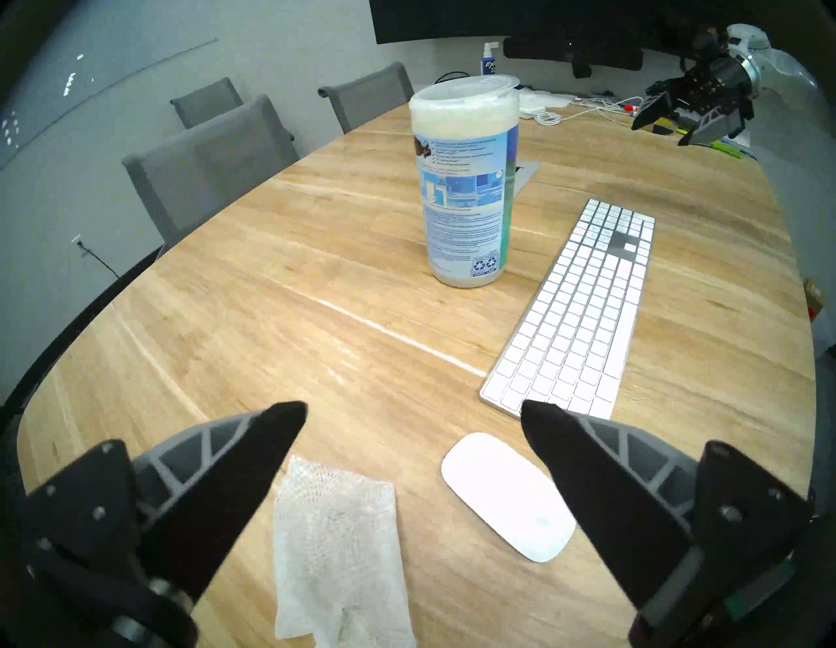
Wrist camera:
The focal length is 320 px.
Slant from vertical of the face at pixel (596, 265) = 86°
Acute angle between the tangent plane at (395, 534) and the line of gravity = 90°
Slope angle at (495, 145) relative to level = 89°
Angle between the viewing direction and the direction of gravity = 42°
